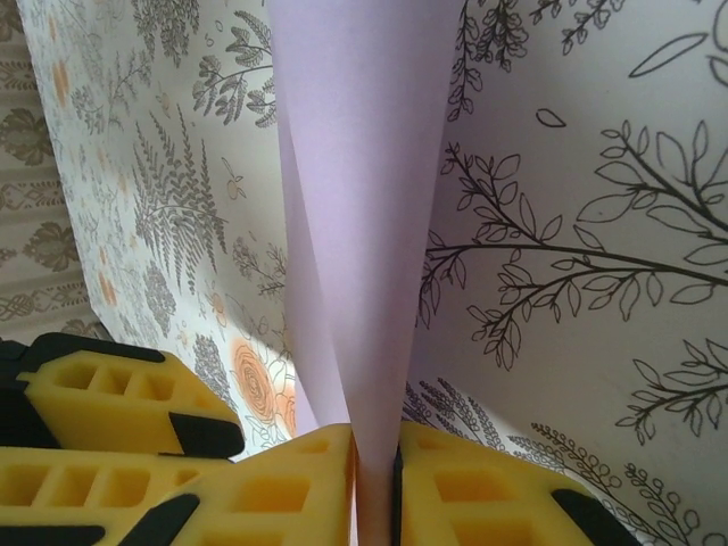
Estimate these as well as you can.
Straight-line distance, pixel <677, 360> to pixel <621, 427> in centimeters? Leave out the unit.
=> 1.7
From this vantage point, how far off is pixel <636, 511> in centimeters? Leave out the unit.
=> 8.0
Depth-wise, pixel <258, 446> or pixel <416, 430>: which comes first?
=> pixel <416, 430>
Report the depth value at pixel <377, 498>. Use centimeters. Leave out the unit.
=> 7.9
